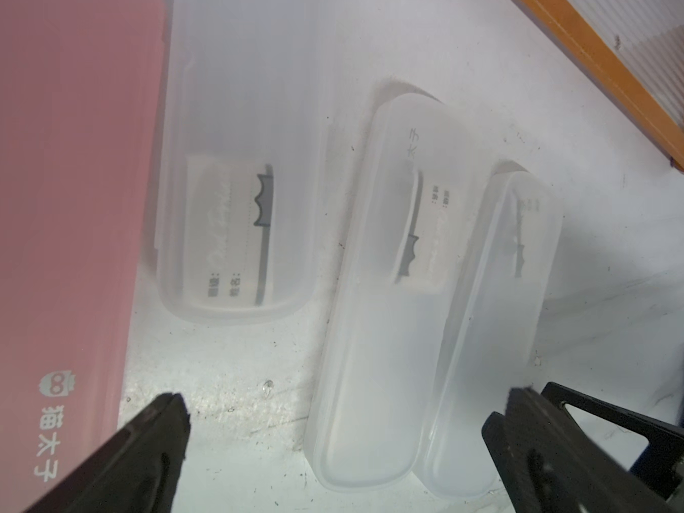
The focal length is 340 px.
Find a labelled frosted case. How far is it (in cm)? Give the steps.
Location: (250, 23)
Endpoints: (166, 106), (326, 118)
Span in pixels = sqrt((326 - 166)^2 + (118 - 106)^2) = 160 px
Physical span ≈ 8.0 cm
Depth = focal length * physical span / span in pixels = 340 * 8.0 / 160 = 17.0 cm
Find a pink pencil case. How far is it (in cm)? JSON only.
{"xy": [17, 107], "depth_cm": 12.3}
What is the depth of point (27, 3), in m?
0.123
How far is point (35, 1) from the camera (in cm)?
12.5
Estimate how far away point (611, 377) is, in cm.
35.6
